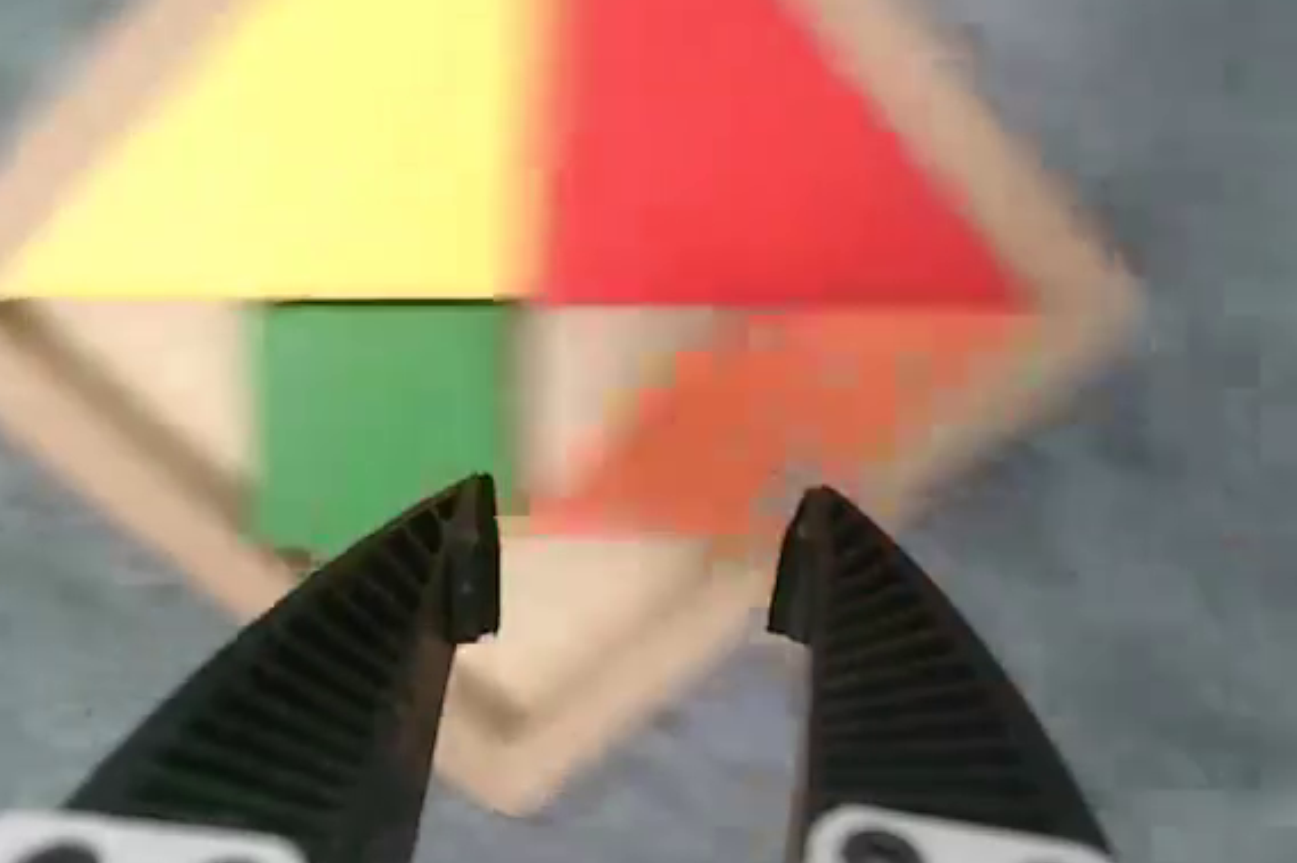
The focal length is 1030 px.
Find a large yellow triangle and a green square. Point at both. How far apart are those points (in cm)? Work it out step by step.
Large yellow triangle: pixel (336, 147), depth ≈ 13.2 cm
Green square: pixel (375, 421), depth ≈ 14.3 cm
Gap in the image plane ≈ 3.6 cm
Depth gap = 14.3 - 13.2 = 1.1 cm
Total distance = √(gap in the image plane² + depth gap²) = √(3.6² + 1.1²) = 3.8 cm
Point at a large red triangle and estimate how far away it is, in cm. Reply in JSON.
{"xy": [729, 147], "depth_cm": 13.3}
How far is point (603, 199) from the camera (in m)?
0.135
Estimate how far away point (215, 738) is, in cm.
8.6
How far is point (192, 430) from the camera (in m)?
0.152
